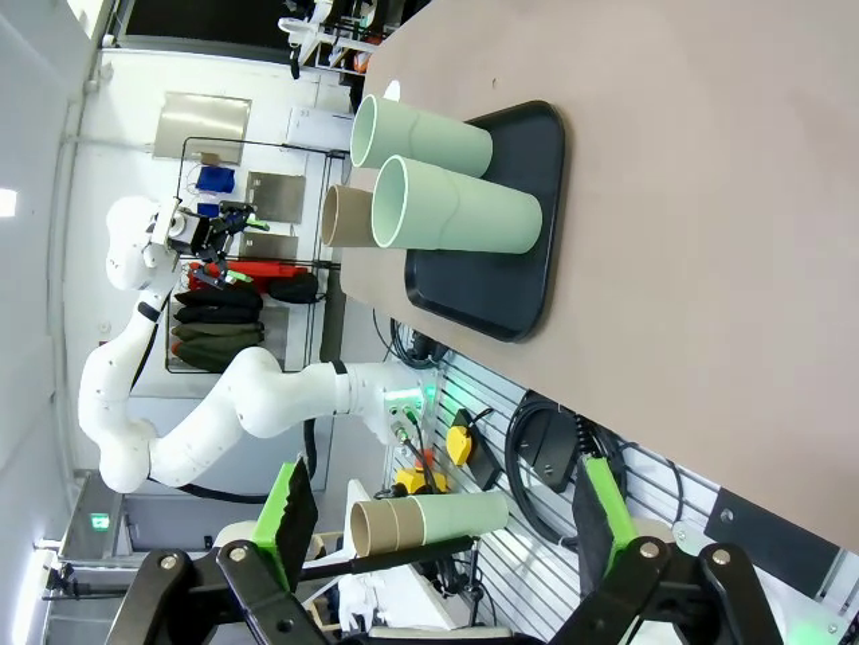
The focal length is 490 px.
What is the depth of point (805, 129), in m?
0.23
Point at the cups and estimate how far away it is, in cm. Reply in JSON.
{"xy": [458, 210], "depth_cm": 43.4}
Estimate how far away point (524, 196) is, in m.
0.49
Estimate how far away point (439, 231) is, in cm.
43.8
